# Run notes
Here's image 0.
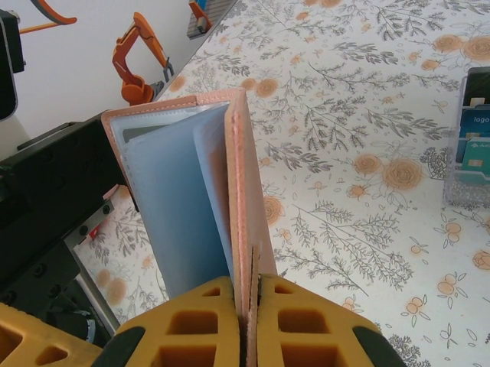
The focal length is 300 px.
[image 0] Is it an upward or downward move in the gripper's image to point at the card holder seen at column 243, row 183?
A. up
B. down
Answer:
A
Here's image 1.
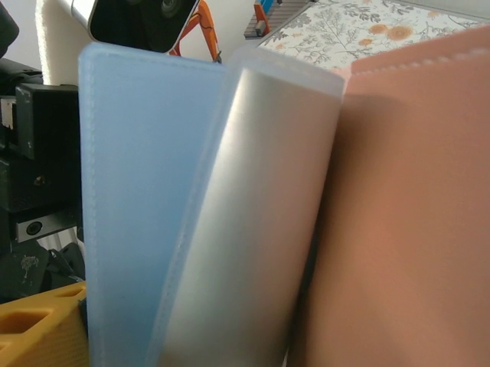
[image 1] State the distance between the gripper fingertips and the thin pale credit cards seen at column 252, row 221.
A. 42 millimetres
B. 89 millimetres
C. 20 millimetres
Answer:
A
